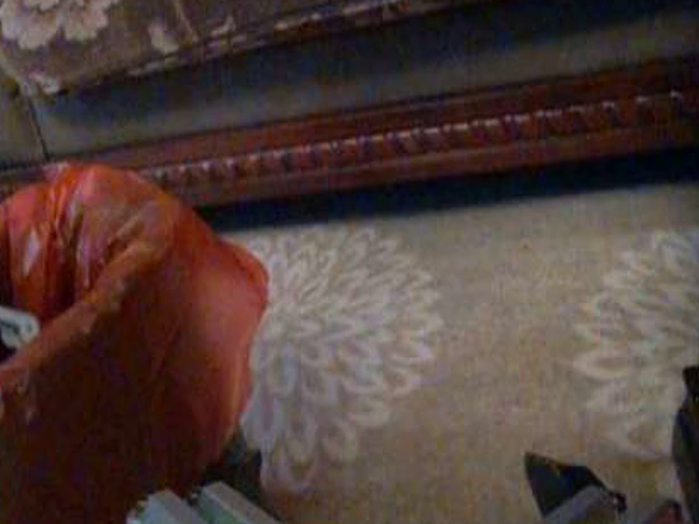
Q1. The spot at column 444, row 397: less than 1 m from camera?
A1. yep

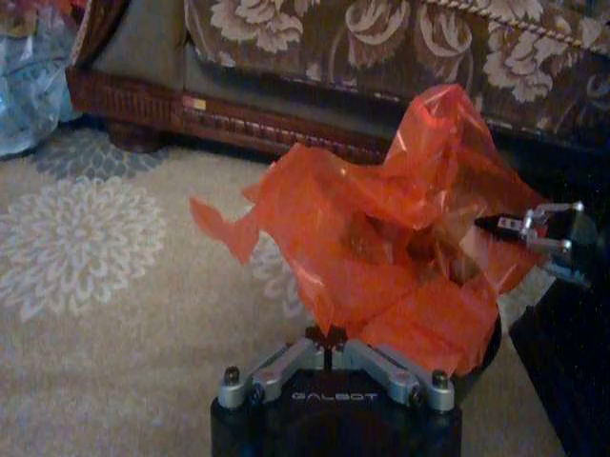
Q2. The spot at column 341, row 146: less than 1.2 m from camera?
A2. yep

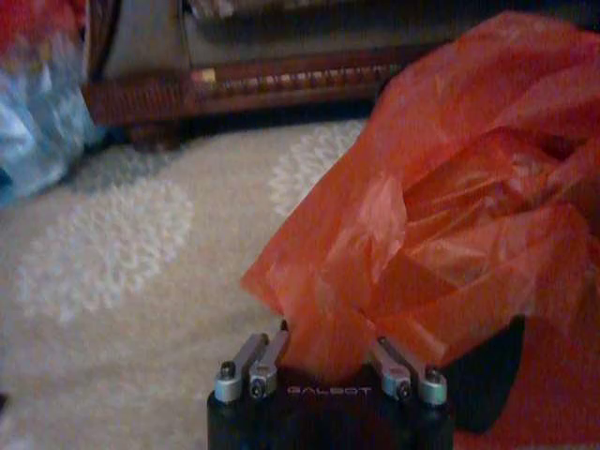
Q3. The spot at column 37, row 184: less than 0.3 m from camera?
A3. nope

